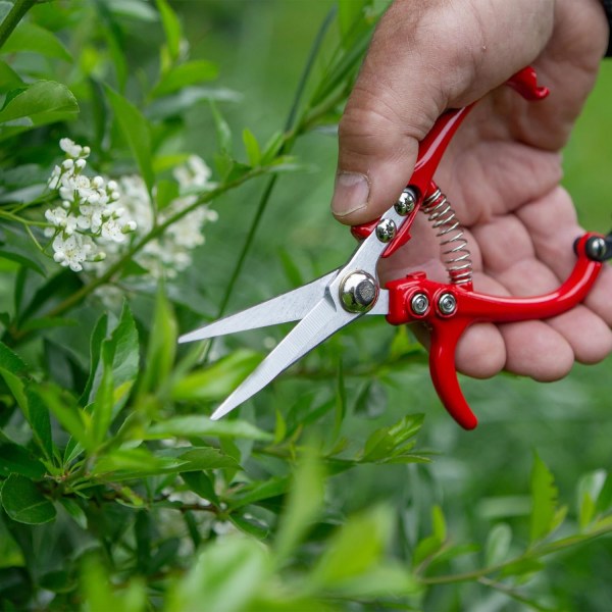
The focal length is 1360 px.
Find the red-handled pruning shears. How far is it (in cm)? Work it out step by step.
Position in the image: (409, 291)
Edges: (180, 340), (611, 236)
Apparent size = √((611 − 180)² + (340 − 236)²) = 443 px
True size ≈ 17.2 cm
Depth = focal length × true size / apparent size = 1360 × 17.2 / 443 = 52.8 cm
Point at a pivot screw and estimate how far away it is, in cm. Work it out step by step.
Position in the image: (358, 292)
Edges: (348, 311), (368, 274)
Apparent size = √((368 − 348)² + (311 − 274)²) = 42 px
True size ≈ 1.5 cm
Depth = focal length × true size / apparent size = 1360 × 1.5 / 42 = 48.6 cm
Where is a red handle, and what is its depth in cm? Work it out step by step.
Position in the image: (476, 313)
Edges: (393, 323), (601, 266)
Apparent size = √((601 − 393)² + (323 − 266)²) = 216 px
True size ≈ 8.6 cm
Depth = focal length × true size / apparent size = 1360 × 8.6 / 216 = 54.1 cm
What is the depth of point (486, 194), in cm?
63.9
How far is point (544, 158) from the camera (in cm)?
66.1
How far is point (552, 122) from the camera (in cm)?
65.2
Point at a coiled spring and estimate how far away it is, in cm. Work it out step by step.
Position in the image: (450, 238)
Edges: (434, 192), (466, 284)
Apparent size = √((466 − 434)² + (284 − 192)²) = 97 px
True size ≈ 4.0 cm
Depth = focal length × true size / apparent size = 1360 × 4.0 / 97 = 56.1 cm
